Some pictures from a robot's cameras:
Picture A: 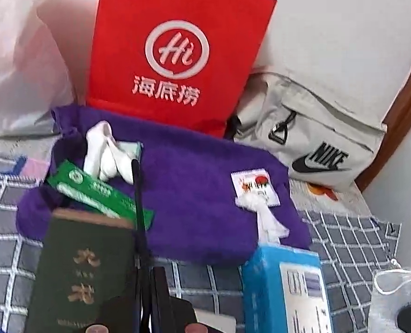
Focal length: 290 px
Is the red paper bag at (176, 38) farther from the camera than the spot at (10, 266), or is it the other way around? The red paper bag at (176, 38).
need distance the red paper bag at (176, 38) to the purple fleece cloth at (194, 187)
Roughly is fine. 21 centimeters.
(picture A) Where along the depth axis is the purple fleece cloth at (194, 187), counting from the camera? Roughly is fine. 40 centimeters.
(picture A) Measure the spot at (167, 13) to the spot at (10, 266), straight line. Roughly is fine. 35 centimeters.
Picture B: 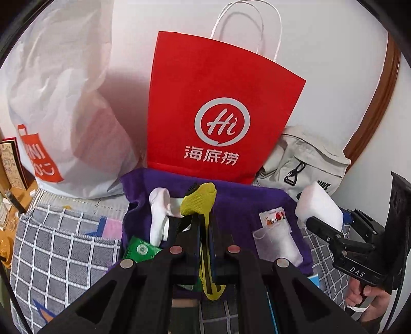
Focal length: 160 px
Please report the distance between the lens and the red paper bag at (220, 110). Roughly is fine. 21 centimeters.
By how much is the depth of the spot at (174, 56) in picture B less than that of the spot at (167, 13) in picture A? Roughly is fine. 18 centimeters.
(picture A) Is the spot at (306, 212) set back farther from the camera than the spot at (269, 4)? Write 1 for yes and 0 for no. 1
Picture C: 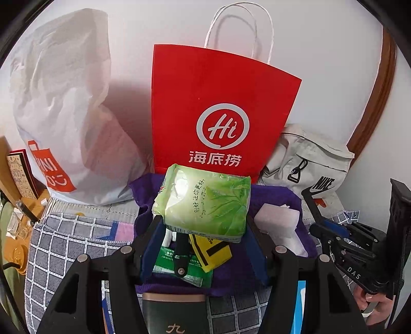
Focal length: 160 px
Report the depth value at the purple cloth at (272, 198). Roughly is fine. 34 centimeters.
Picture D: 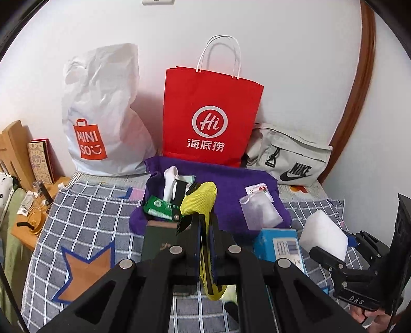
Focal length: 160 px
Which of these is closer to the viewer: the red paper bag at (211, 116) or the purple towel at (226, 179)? The red paper bag.
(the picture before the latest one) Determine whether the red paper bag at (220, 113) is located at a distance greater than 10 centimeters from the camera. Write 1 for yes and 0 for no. 1
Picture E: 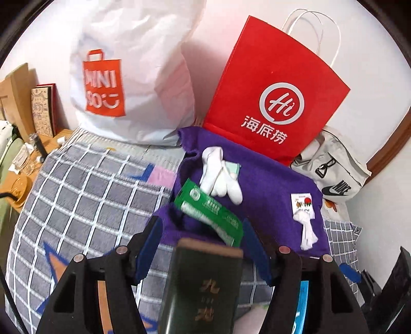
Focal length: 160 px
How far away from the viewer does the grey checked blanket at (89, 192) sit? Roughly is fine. 20 centimeters.
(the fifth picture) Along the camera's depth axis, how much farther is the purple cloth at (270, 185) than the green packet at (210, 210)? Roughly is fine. 10 centimeters.
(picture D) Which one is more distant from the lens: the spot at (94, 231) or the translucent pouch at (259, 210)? The translucent pouch at (259, 210).
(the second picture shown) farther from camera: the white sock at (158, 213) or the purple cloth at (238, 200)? The purple cloth.
